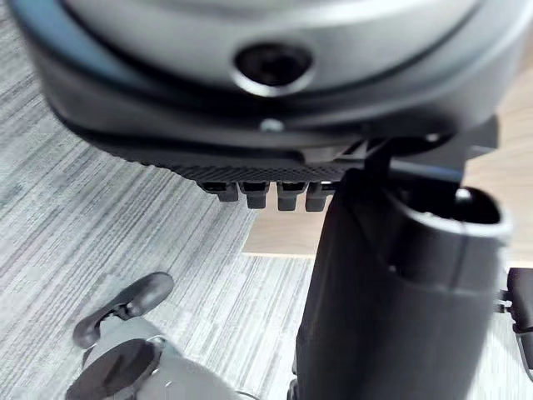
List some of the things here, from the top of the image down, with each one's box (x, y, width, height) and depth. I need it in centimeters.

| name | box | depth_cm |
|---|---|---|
| black plastic part | [81, 117, 417, 77] | 5.3 |
| black plastic part | [296, 171, 214, 229] | 4.8 |
| black plastic part | [239, 182, 31, 27] | 13.2 |
| black plastic part | [197, 182, 42, 20] | 13.3 |
| black plastic part | [72, 272, 102, 76] | 51.5 |

